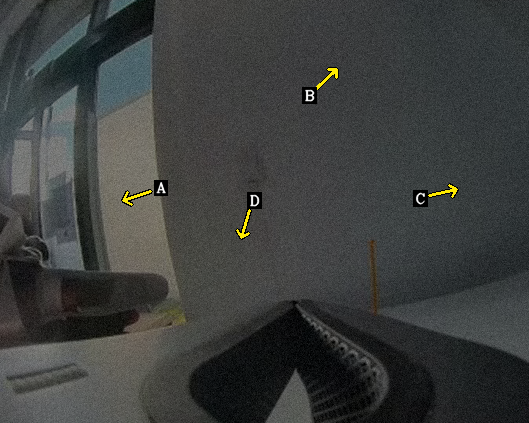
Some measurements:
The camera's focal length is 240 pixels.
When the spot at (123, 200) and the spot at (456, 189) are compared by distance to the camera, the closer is the spot at (456, 189).
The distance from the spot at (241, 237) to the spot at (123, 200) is 97.9 cm.
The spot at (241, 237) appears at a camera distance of 82.6 cm.
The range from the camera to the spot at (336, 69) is 70.2 cm.
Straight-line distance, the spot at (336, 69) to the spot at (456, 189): 56.9 cm.
